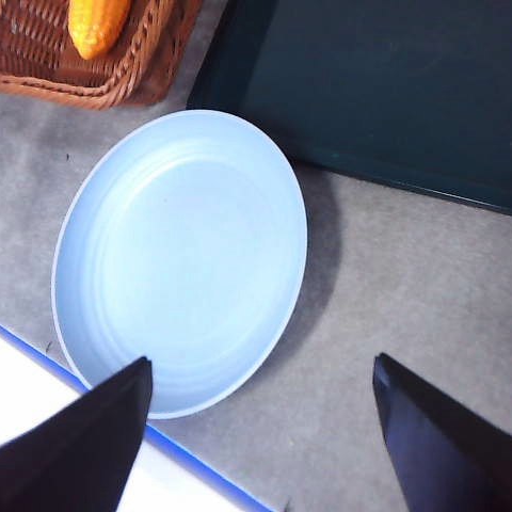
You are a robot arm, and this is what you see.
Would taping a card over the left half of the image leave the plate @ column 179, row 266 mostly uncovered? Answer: no
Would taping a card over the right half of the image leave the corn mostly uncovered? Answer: yes
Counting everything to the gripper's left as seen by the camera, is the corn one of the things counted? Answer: yes
